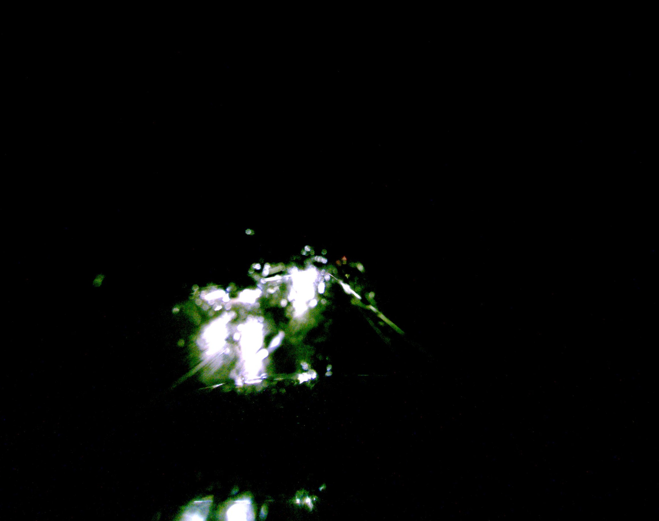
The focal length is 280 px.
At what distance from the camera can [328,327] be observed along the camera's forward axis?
7048mm

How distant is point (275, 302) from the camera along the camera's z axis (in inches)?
489

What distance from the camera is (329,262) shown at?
44.8 meters

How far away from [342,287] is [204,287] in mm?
10335

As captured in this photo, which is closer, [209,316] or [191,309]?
[209,316]

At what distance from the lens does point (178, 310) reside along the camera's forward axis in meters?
10.6

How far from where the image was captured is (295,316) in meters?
8.81

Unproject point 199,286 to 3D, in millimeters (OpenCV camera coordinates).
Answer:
(-6445, 1267, 13569)

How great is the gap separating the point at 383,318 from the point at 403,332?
5.99 feet

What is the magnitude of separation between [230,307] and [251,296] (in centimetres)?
90

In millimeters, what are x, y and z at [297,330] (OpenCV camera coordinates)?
(-793, 1722, 6868)

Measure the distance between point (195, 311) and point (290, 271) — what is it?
41.1 m

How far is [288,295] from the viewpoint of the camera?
633 inches

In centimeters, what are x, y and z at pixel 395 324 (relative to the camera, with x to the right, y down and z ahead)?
(166, 159, 698)

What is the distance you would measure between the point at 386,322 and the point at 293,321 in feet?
8.67

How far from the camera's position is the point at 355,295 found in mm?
15409

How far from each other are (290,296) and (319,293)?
7.38ft

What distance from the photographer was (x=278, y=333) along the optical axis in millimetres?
6613

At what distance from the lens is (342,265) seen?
44.8 metres
